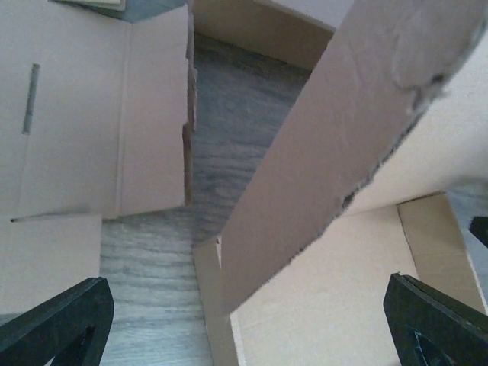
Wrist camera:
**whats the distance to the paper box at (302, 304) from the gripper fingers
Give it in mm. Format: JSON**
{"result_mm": 199}

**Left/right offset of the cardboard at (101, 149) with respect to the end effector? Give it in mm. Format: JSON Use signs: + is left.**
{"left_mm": 114}

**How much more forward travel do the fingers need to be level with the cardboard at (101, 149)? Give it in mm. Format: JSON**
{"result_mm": 149}

